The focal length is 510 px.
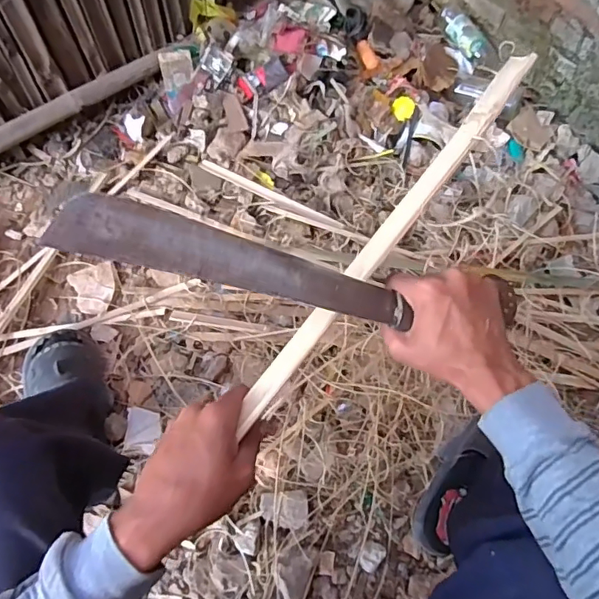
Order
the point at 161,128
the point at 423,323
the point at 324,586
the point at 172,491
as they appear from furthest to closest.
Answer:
the point at 161,128
the point at 324,586
the point at 423,323
the point at 172,491

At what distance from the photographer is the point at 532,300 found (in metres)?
1.048

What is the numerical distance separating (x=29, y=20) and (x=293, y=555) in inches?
44.78

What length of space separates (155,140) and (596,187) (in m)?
1.055

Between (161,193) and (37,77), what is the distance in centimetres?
36.3

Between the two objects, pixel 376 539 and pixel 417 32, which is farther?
pixel 417 32

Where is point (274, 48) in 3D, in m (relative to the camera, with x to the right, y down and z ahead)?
(-0.062, -0.627, 1.282)

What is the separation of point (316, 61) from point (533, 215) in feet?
2.108

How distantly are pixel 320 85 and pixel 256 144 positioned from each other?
21.5cm

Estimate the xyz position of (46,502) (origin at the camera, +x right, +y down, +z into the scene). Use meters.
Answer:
(-0.226, 0.181, 0.458)

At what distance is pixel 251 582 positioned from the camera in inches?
33.59

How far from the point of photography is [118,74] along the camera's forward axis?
124.5 cm

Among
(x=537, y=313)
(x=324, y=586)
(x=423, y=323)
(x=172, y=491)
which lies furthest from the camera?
(x=537, y=313)

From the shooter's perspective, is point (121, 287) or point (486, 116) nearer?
point (486, 116)

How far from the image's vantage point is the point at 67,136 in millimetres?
1235

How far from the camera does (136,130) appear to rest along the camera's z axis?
1.240m

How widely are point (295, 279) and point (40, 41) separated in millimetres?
1012

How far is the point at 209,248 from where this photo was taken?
1.248 ft

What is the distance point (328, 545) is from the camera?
2.962ft

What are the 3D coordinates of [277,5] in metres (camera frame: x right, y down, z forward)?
(-0.058, -0.757, 1.322)

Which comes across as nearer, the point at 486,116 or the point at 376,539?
the point at 486,116

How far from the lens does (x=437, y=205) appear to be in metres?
1.127

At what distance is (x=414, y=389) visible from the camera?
0.971 m
